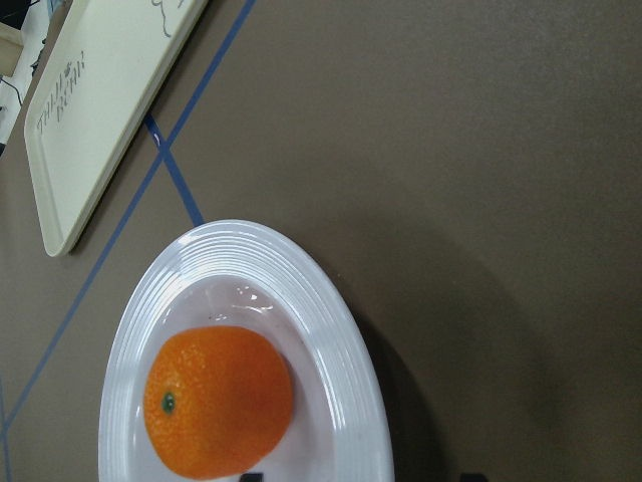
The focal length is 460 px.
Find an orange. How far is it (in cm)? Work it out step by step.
Position in the image: (217, 404)
Edge pixels: (143, 402), (292, 402)
Span in pixels = 292 - 143 = 149 px
Physical span ≈ 6.9 cm
Depth = focal length × physical span / span in pixels = 460 × 6.9 / 149 = 21.3 cm
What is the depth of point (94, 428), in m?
0.381
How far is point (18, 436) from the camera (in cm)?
49.1
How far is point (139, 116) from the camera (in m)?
0.389
